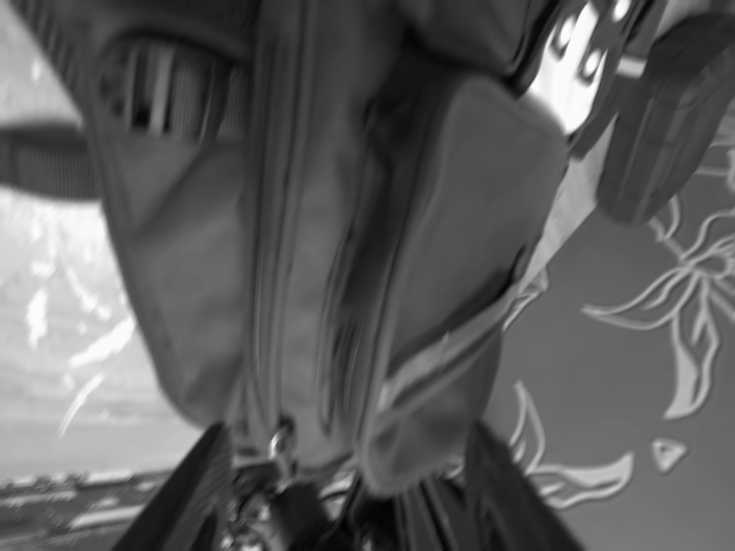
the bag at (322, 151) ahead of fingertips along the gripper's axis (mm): 67
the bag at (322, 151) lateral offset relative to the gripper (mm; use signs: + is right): -5
